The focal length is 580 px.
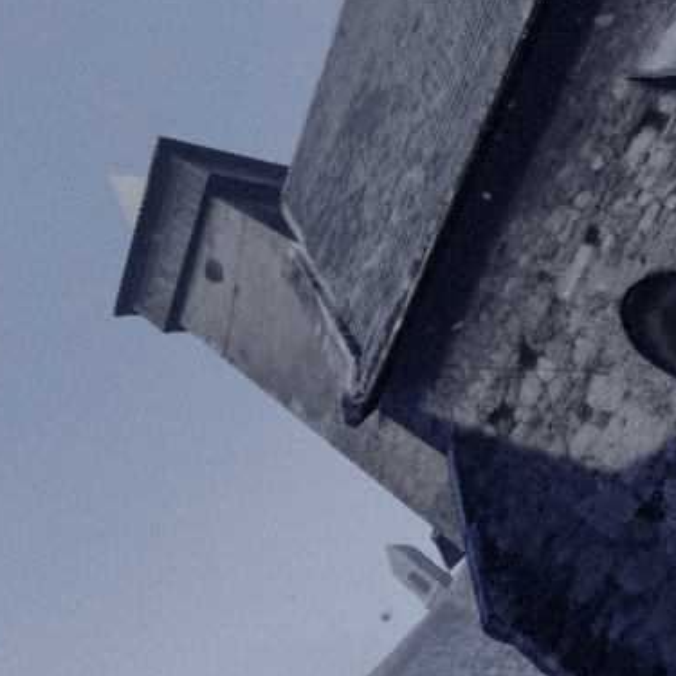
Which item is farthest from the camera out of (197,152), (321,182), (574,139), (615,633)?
(197,152)

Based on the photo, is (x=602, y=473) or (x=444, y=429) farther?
(x=444, y=429)

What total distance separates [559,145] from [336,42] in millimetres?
7504

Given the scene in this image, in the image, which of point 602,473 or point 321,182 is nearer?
point 602,473

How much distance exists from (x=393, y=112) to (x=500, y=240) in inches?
120

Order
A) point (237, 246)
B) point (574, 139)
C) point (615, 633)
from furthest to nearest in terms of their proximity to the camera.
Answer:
point (237, 246) > point (574, 139) > point (615, 633)

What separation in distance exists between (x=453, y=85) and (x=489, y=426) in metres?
3.85

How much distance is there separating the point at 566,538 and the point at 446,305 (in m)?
2.54

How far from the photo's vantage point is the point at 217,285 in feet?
40.1

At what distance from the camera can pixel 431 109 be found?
6973 mm

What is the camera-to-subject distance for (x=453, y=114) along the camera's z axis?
21.2ft

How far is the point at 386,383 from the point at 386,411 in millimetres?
360

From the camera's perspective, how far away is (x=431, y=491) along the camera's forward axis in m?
9.61

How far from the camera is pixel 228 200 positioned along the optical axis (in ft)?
40.1

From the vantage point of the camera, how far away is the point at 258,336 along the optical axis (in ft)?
38.1

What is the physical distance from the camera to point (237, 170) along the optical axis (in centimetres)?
1395

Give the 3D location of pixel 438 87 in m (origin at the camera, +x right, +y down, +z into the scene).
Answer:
(1.20, -3.04, 6.91)

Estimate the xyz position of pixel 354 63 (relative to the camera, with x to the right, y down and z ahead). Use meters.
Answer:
(0.27, -4.95, 10.15)

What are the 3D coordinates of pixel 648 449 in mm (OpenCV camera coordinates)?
(2769, 982, 5516)

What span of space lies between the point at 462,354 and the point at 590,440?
1.47 metres

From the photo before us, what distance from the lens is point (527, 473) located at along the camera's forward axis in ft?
19.9

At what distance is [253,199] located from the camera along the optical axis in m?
13.2
